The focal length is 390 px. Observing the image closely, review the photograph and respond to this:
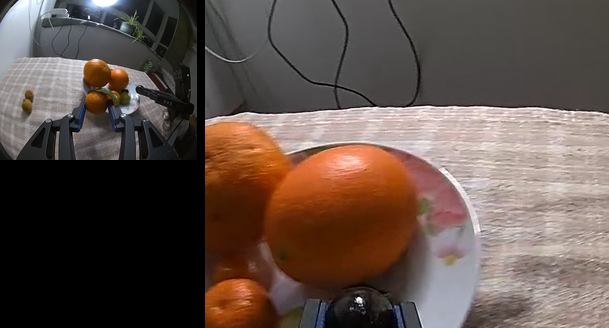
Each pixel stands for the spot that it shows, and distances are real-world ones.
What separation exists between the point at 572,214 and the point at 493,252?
0.05 m

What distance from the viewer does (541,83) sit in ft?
1.85

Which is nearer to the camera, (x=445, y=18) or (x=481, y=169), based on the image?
(x=481, y=169)

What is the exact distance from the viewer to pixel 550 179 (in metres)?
0.23

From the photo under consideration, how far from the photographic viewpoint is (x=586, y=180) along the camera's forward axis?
223 millimetres

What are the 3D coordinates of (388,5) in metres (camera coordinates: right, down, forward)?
(-0.022, -0.235, 0.541)

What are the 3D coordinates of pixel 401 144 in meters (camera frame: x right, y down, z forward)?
(-0.004, -0.014, 0.287)

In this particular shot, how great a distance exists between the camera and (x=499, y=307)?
0.17 metres

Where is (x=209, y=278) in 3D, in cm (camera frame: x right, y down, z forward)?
(-11.1, 6.4, 19.2)

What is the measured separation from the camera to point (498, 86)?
591 mm

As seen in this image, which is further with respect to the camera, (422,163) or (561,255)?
(422,163)

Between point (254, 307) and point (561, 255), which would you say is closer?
point (254, 307)

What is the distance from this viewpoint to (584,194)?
0.21 metres

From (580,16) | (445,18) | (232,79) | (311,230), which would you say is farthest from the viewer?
(232,79)

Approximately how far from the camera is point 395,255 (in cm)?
16.7

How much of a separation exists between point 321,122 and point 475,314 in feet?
0.75

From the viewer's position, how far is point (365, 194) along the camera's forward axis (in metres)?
0.16

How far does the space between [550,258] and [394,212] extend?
0.281 feet

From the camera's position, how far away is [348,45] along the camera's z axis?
23.31 inches

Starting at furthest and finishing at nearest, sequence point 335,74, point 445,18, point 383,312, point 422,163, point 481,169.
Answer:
point 335,74
point 445,18
point 481,169
point 422,163
point 383,312

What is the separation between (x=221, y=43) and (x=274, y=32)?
0.467 feet

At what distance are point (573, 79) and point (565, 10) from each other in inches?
4.24

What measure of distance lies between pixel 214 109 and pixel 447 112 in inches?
21.11
